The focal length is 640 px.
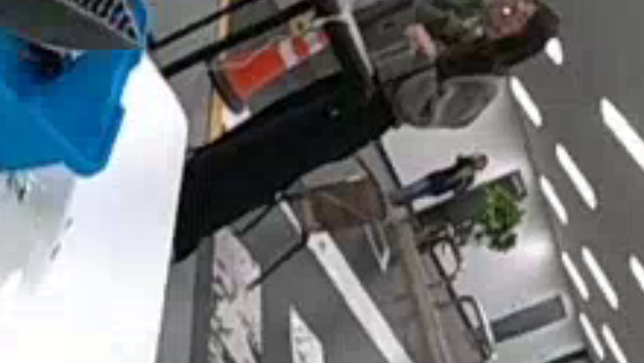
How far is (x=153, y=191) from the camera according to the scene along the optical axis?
73.9 centimetres

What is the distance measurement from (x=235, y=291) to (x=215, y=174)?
90.9 centimetres

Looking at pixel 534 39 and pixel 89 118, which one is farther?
pixel 534 39

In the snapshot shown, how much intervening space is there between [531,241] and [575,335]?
50.78 inches

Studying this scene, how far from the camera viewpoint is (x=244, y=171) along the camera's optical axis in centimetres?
204.9

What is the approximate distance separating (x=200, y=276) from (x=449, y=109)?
1.23 meters

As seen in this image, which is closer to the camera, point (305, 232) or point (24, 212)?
point (24, 212)

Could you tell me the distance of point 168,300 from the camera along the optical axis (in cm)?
223.6

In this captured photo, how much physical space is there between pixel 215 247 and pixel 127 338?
2.26 meters

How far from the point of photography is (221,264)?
2779 mm

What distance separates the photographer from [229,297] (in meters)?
2.71

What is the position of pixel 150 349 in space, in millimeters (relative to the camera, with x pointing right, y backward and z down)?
(-159, -599, 158)

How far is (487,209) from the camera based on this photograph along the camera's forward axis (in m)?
8.01

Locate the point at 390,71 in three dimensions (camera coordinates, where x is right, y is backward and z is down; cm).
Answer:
(21.1, -193.5, -33.1)

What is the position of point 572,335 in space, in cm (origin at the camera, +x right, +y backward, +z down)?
(312.9, -765.2, 192.4)

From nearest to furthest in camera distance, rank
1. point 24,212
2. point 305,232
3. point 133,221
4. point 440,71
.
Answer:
point 24,212
point 133,221
point 440,71
point 305,232

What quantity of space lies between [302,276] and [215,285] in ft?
4.09

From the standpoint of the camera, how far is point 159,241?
70.4 cm

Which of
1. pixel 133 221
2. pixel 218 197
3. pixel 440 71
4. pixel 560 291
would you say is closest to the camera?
pixel 133 221

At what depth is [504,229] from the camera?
7.95m

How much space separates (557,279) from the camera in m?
7.79

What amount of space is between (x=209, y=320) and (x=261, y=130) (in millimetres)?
827

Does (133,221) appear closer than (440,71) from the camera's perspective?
Yes
